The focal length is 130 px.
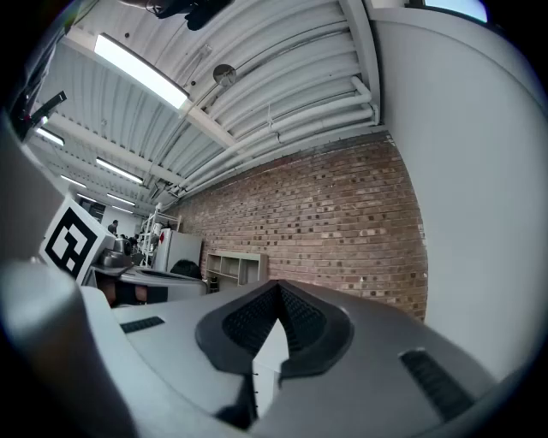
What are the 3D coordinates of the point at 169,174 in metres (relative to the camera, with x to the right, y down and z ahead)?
(-2.363, -0.961, 2.305)

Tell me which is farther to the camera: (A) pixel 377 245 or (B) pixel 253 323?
(A) pixel 377 245

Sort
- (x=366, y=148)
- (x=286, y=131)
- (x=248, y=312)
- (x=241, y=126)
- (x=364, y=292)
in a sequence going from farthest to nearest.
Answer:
(x=241, y=126)
(x=286, y=131)
(x=366, y=148)
(x=364, y=292)
(x=248, y=312)

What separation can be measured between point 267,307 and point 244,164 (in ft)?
5.93

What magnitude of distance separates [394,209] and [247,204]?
1524 mm

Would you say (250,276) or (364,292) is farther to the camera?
(250,276)

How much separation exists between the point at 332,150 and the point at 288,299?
1.49 metres

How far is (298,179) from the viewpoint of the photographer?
1.34 metres

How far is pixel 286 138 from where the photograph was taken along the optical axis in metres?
1.23

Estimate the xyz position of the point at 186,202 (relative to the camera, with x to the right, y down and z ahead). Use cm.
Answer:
(-222.7, -39.6, 278.9)

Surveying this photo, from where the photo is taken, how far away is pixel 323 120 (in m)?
1.02

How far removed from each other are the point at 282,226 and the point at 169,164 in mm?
2704

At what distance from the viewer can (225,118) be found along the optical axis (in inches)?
52.97

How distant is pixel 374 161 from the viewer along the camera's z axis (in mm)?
976

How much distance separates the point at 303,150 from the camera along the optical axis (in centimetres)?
141.5

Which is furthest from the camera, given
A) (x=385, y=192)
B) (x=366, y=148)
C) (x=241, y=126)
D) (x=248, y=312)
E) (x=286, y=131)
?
(x=241, y=126)

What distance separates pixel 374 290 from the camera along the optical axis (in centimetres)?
74.5

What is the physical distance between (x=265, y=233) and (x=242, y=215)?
449 mm

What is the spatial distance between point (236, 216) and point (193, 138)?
1415mm

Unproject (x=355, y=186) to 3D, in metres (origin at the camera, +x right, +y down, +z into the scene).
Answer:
(0.687, -0.284, 1.020)

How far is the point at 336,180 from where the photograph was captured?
3.674 feet

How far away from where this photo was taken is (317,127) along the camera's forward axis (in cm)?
106.9

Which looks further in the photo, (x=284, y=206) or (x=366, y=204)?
(x=284, y=206)
